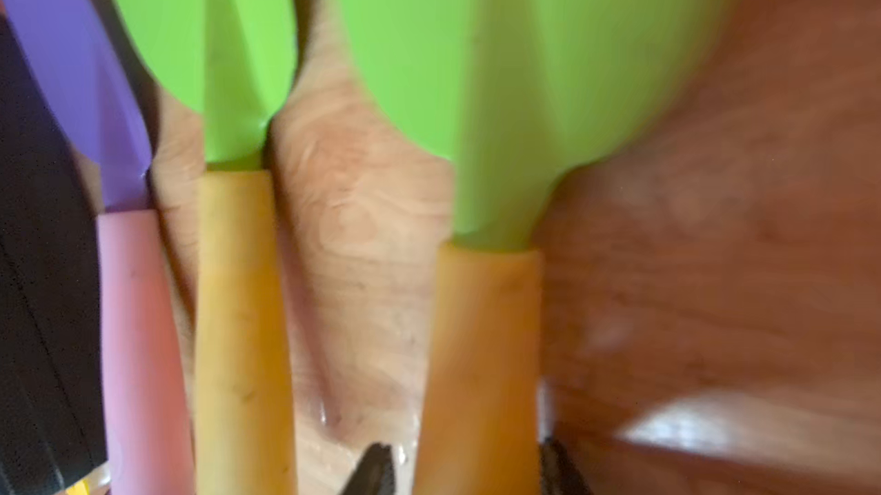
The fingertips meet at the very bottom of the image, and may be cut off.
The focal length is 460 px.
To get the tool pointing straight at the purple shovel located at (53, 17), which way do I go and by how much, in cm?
Left: 14.0 centimeters, then up: 7.1 centimeters.
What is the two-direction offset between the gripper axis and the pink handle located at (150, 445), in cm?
Left: 11.2 centimeters, then down: 5.6 centimeters.
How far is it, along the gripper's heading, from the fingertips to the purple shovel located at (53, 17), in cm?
About 10.3 centimeters.
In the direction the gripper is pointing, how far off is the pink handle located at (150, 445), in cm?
About 4.7 centimeters.
